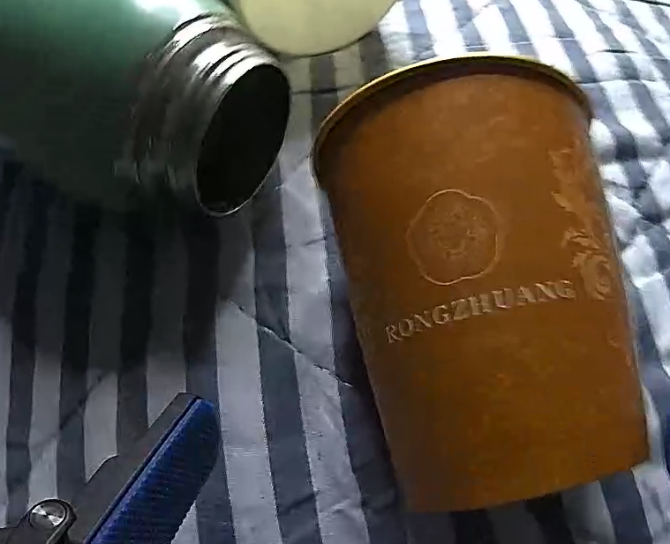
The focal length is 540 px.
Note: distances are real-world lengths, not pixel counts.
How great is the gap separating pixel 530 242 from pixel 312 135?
113mm

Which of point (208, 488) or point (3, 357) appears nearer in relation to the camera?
point (208, 488)

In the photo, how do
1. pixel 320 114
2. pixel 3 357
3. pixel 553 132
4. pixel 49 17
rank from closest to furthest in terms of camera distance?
pixel 553 132 < pixel 49 17 < pixel 3 357 < pixel 320 114

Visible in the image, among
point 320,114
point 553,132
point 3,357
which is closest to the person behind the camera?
point 553,132

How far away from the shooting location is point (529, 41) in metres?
0.209

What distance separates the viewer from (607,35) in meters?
0.211

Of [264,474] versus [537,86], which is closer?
[537,86]

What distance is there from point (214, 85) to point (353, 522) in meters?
0.115

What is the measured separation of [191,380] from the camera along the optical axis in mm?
148

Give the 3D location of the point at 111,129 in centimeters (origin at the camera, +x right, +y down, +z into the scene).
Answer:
(-6.0, -3.6, 13.1)

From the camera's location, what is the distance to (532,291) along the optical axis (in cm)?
9.1

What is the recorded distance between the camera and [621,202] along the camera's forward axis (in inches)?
6.66

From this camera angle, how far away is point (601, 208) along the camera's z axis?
0.103 meters

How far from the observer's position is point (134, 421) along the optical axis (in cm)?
14.4

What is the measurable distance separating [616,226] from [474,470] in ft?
0.378

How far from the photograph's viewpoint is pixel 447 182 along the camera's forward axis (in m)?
0.100

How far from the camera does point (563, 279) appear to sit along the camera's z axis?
0.301 feet

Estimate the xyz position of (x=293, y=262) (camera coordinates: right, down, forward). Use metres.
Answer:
(-0.013, -0.003, 0.165)

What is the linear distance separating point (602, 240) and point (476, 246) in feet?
0.090

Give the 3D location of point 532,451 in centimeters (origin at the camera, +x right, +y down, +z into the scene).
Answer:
(3.3, 3.2, 8.6)

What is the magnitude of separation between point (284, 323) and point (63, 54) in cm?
10.0

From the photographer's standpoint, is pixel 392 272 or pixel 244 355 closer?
pixel 392 272

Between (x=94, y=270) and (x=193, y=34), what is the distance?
0.269ft
